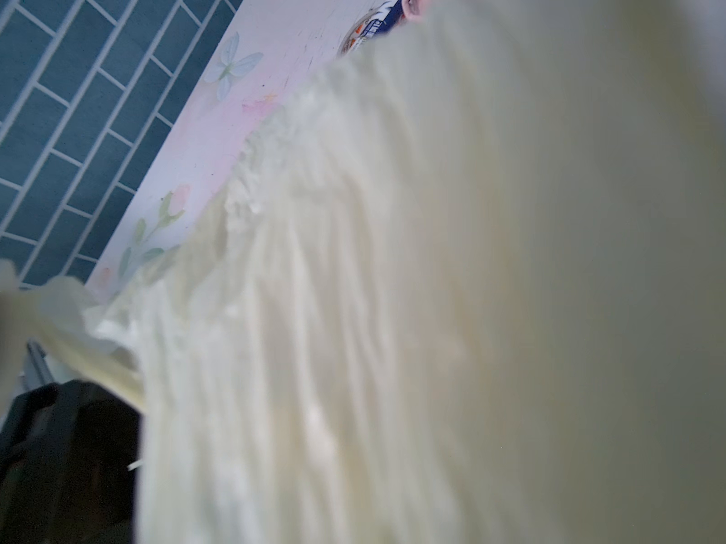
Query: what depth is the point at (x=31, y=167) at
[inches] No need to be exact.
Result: Approximately 17 inches.
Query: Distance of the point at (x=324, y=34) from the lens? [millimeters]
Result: I'd say 386 millimeters.
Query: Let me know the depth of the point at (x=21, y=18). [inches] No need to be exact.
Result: The depth is 15 inches.
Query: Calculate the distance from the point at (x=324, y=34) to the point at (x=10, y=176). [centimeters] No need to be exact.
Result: I'd say 45 centimeters.
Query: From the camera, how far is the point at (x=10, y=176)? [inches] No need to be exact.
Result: Close to 17 inches.
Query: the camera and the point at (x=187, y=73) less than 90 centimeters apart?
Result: yes
